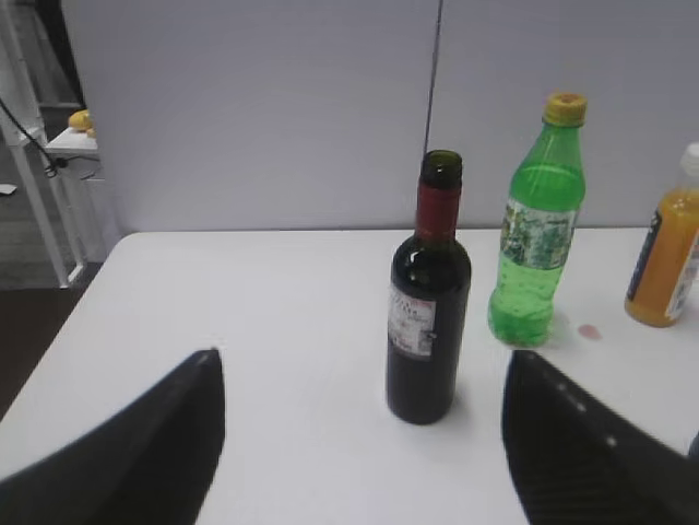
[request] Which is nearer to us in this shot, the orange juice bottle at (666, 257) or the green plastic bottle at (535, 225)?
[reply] the green plastic bottle
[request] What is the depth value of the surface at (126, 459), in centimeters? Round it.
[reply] 8 cm
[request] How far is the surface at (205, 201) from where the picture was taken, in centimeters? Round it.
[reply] 70 cm
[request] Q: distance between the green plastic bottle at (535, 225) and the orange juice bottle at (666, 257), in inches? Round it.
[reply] 7 in
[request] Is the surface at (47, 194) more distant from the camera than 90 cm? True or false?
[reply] true
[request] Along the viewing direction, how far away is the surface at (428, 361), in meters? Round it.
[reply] 0.41 m
